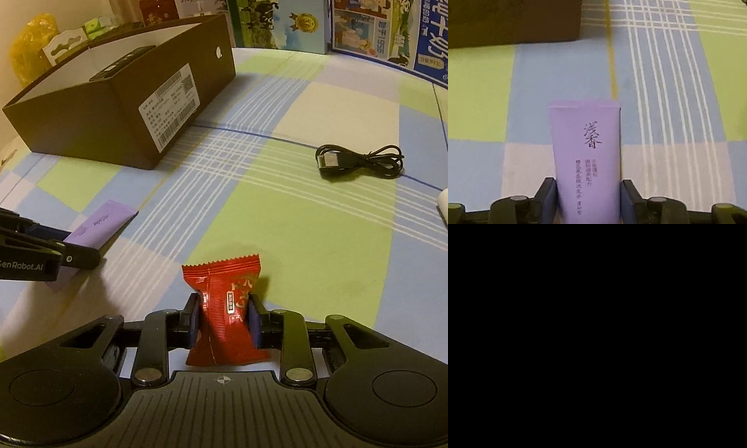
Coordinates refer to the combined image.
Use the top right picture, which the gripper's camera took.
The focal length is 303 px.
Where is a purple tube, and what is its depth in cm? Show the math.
Position in the image: (586, 155)
Opposite edges: (557, 184), (620, 183)
Span in pixels = √((620 − 557)² + (184 − 183)²) = 63 px
Actual span ≈ 2.9 cm
Depth = focal length × actual span / span in pixels = 303 × 2.9 / 63 = 13.9 cm
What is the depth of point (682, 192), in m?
0.18
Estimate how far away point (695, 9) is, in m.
0.25
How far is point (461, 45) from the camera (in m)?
0.21
